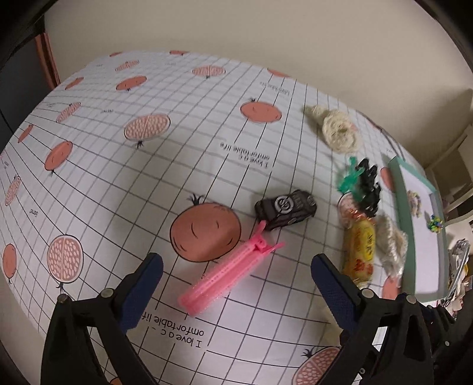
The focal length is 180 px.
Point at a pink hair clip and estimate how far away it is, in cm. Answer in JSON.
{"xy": [227, 273], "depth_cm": 14.2}
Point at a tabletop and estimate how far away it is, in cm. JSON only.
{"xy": [118, 178], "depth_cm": 18.8}
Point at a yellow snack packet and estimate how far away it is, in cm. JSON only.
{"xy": [359, 249], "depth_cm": 16.6}
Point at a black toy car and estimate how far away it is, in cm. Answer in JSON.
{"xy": [285, 208], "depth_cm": 17.0}
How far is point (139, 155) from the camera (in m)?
0.205
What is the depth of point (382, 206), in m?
0.233
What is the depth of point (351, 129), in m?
0.242
